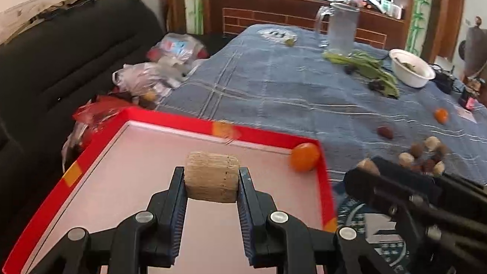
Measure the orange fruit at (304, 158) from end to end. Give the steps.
Physical size ~ 3.4 cm
Opposite edges: (304, 142), (304, 173)
Size in the image = 173 - 142 = 31 px
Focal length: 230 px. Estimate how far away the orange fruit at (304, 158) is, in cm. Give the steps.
Distance from the camera = focal length * physical size / size in the image = 230 * 3.4 / 31 = 25.2 cm
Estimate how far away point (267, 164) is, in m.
0.259
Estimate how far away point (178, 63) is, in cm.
98.7
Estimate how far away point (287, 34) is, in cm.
65.5
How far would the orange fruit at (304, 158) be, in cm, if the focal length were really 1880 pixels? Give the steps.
Distance from the camera = focal length * physical size / size in the image = 1880 * 3.4 / 31 = 206.2 cm
